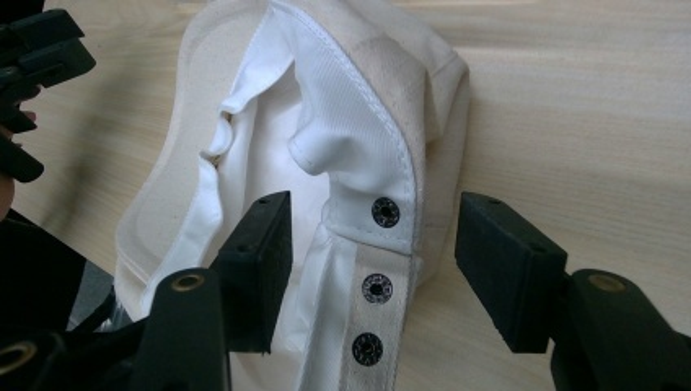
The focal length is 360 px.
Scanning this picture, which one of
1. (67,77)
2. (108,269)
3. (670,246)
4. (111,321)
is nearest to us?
(670,246)

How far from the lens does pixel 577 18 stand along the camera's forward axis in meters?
0.160

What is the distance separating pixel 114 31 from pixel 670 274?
463 mm

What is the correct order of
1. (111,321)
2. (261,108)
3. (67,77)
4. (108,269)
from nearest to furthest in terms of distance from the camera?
(261,108)
(67,77)
(108,269)
(111,321)

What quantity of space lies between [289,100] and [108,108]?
232 mm

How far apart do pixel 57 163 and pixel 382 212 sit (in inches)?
17.02

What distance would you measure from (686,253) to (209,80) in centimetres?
29.2

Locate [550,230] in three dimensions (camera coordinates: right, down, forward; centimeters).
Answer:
(9.1, 1.6, 15.7)

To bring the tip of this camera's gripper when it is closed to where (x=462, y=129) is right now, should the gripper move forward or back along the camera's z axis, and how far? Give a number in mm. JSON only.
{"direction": "forward", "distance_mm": 58}

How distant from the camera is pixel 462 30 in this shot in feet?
0.608

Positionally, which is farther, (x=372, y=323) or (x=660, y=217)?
(x=660, y=217)

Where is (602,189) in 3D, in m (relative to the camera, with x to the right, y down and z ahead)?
(0.109, -0.002, 0.149)

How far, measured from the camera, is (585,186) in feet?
0.499

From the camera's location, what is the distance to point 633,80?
148 mm

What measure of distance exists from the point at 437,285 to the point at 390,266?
3.34 inches

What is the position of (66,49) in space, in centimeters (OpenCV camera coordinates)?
(-20.7, -10.8, 26.1)

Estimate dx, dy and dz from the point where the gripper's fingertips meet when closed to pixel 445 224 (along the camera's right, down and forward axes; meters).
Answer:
(0.039, 0.007, 0.056)

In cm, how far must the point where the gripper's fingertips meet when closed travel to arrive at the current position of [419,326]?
9.5

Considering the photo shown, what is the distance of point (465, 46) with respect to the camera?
183 mm

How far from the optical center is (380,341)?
11.3 centimetres

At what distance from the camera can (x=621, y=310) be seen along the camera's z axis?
2.36 inches

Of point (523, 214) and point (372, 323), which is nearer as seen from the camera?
point (372, 323)

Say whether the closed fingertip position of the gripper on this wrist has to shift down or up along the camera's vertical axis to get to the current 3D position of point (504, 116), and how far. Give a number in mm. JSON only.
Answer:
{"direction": "up", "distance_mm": 45}

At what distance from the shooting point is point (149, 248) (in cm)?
28.0

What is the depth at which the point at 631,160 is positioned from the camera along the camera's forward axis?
0.477 ft

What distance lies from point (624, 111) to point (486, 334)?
114 millimetres

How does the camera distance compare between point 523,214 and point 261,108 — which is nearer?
point 523,214
